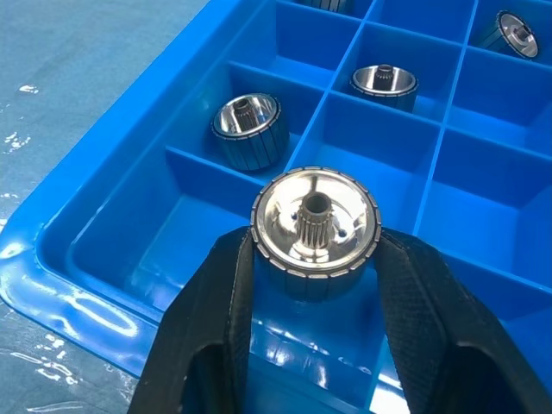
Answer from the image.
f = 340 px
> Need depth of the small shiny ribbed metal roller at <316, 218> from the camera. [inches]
3.6 in
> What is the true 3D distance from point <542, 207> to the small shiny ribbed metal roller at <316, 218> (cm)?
10.7 cm
